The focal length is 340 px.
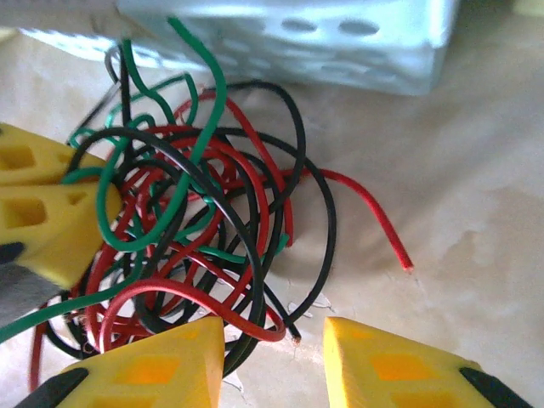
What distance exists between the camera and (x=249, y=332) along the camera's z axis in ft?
0.310

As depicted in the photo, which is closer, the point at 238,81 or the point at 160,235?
the point at 160,235

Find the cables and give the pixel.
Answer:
(195, 213)

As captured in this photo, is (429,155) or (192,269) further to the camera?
(192,269)

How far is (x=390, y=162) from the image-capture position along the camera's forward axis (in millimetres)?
124

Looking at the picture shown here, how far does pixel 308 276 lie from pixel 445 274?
0.164 ft

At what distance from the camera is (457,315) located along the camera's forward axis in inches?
4.46

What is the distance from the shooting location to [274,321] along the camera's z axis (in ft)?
0.415

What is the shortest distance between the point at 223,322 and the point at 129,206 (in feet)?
0.201

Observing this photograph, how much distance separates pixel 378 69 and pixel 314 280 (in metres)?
0.081

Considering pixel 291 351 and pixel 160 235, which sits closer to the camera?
pixel 160 235

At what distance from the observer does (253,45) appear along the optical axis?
0.103 m

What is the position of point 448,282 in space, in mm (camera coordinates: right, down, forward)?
(61, 26, 115)

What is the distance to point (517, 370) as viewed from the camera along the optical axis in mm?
106

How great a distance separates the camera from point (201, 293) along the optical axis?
3.65 inches

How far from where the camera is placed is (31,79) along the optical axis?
0.725ft

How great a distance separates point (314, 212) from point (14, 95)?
0.230m

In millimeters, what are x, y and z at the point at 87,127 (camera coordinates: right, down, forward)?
(-107, -46, 192)
